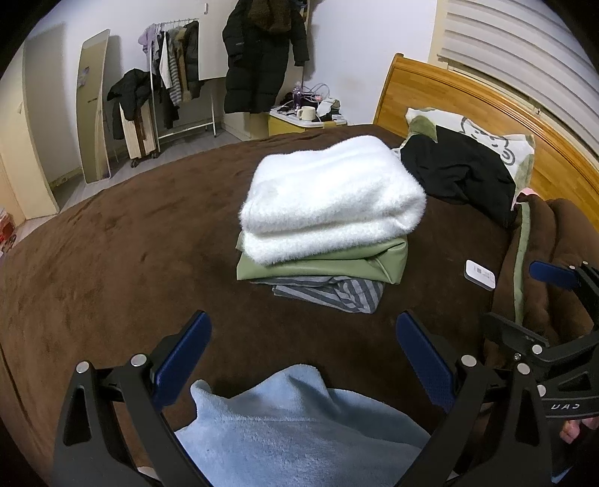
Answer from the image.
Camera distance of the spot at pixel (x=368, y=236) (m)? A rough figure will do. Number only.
0.29
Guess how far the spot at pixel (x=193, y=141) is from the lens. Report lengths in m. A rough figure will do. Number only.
1.71
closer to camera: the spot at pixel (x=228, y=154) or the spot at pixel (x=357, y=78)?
spot at pixel (x=228, y=154)
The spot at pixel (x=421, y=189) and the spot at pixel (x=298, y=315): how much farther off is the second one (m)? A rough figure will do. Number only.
0.11
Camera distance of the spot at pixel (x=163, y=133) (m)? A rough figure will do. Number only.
1.53
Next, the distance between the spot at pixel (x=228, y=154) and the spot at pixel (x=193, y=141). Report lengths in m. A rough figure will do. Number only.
1.42
